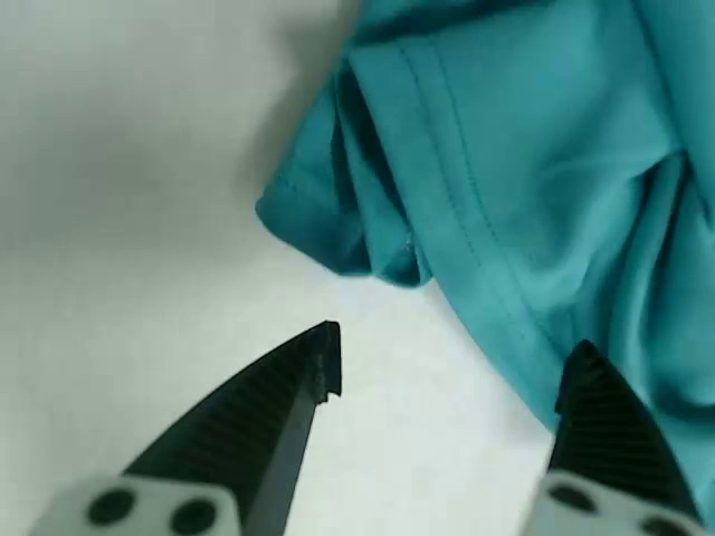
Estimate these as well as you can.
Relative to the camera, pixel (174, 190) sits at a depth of 14 cm.
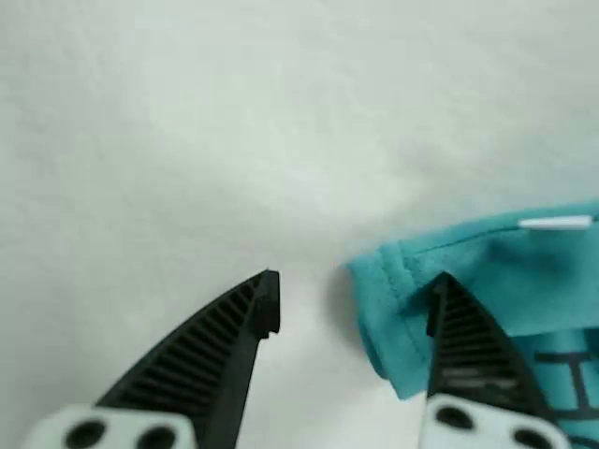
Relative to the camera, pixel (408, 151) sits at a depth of 13 cm.
